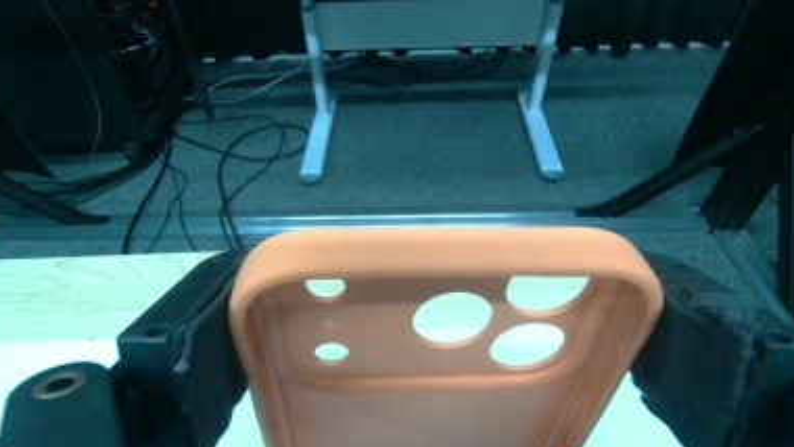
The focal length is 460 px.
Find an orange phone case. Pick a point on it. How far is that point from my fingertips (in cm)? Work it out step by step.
Where the fingertips would meet: at (425, 276), depth ≈ 11.2 cm
Orange phone case: at (404, 416), depth ≈ 9.9 cm
Ahead = object depth - fingertip depth = 9.9 - 11.2 = -1.3 cm
Right of the fingertips ≈ -0.6 cm
Down from the fingertips ≈ 3.0 cm
Straight-line distance = √(ahead² + right² + down²) = √((-1.3)² + (-0.6)² + 3.0²) = 3.3 cm
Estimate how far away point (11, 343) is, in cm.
31.2
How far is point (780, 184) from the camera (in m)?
1.048
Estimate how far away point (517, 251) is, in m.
0.072
